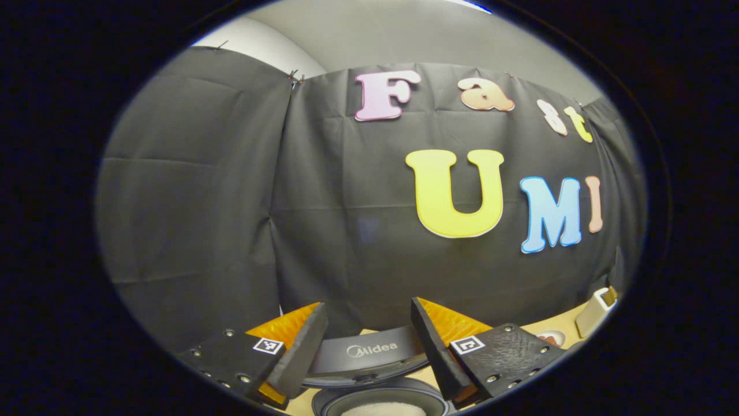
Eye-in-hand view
Question: What depth would a depth sensor at the camera report for the point at (x=366, y=193), in cm?
Answer: 63.1 centimeters

Question: Depth to the point at (x=339, y=303), please. (Unit: cm)
Answer: 63.9 centimeters

Question: Need depth of the point at (x=454, y=167) from the camera. (Unit: cm)
Answer: 55.8 centimeters

Question: How far off is the point at (x=492, y=184) from the point at (x=339, y=303), in cm?
Answer: 74.6 centimeters

Question: Give me the depth of the point at (x=284, y=297). (Unit: cm)
Answer: 64.8 centimeters

Question: Seen from the camera, which is farther off, the point at (x=272, y=305) or the point at (x=492, y=184)?
Answer: the point at (x=272, y=305)

